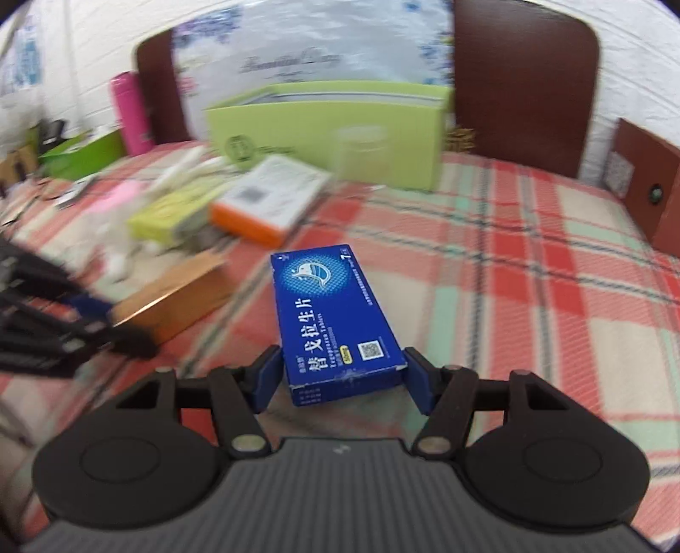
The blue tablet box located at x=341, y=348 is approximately 2 inches in width.
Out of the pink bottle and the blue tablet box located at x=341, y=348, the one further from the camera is the pink bottle.
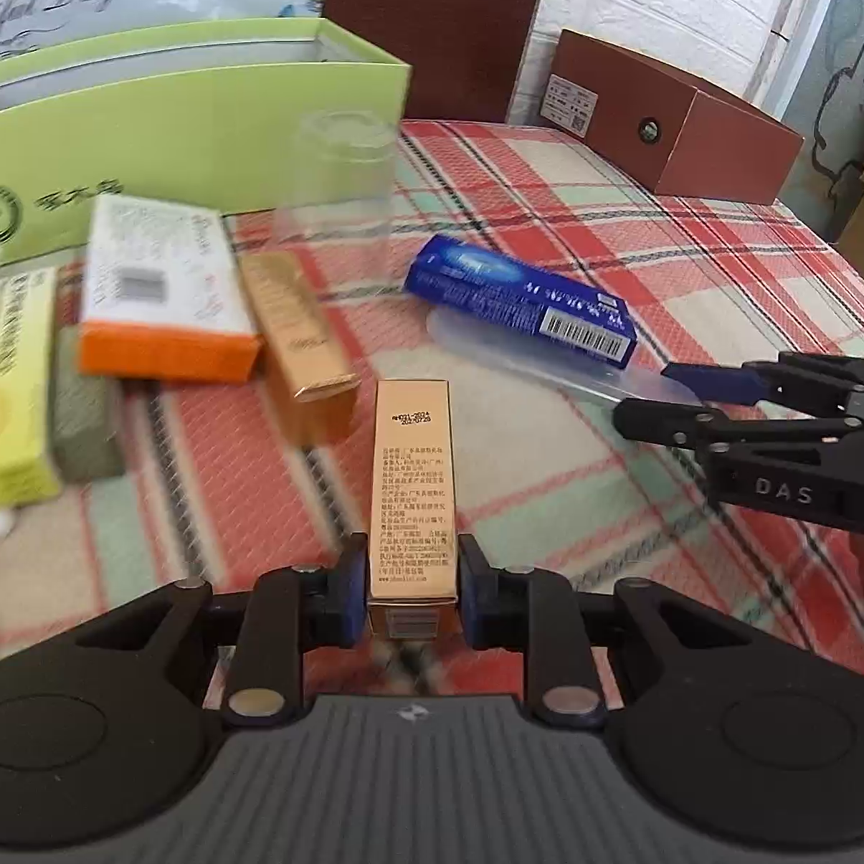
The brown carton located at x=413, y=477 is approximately 1 inch in width.
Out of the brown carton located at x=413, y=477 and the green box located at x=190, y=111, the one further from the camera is the green box.
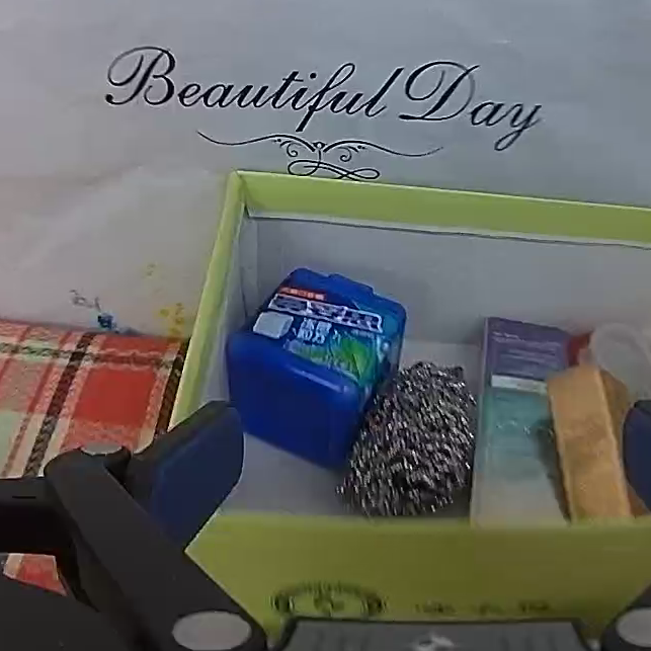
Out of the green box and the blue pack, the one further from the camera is the green box.
